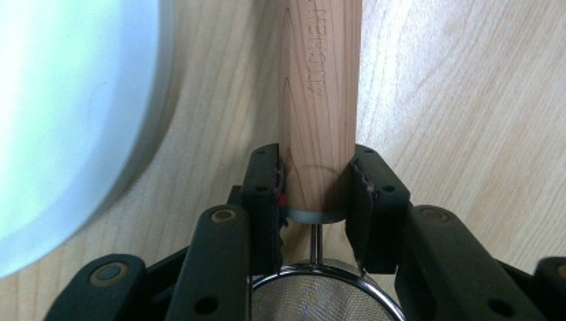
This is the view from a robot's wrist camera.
<question>Could you work out the distance between the point at (254,245) and the wooden handle at pixel (320,99)?</question>
<answer>It comes to 4.3 cm.</answer>
<question>Compute the depth of the point at (268,149) in camera coordinates.</question>
<answer>Estimated at 10.8 cm.</answer>
<question>Estimate the camera's range to the wooden handle at pixel (320,99).</question>
<answer>The depth is 8.2 cm.</answer>
<question>Relative to the camera, is the point at (48,257) nearer than the point at (144,93)? Yes or no?</question>
<answer>No</answer>
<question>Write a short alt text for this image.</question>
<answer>A black gripper grasping a wooden-handled mesh strainer over a light wood surface.</answer>
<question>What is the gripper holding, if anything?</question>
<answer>The wooden handle of a strainer</answer>
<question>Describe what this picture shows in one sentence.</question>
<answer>A black two-fingered gripper holds a mesh strainer by its wooden handle above a light wood-grain surface, with a pale round object partly visible on the left.</answer>
